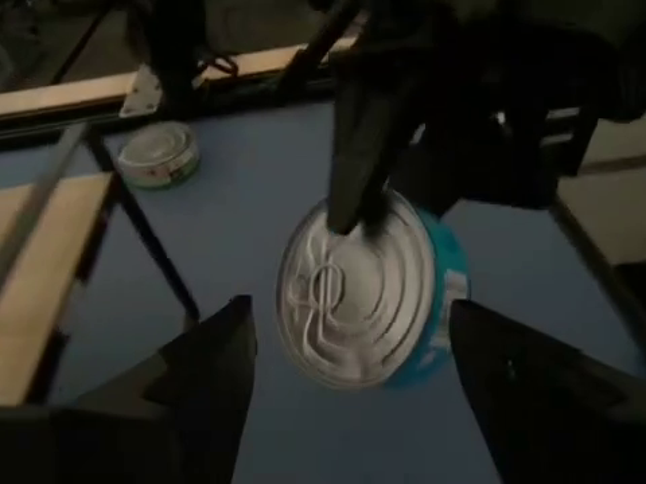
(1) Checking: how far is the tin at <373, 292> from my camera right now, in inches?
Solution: 6.7
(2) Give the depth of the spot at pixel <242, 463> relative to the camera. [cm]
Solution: 27.4
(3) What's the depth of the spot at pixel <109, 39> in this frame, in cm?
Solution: 313.2
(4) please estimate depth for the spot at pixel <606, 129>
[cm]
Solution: 184.5
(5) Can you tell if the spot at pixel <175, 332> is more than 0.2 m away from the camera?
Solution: yes
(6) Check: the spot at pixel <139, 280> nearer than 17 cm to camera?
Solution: no
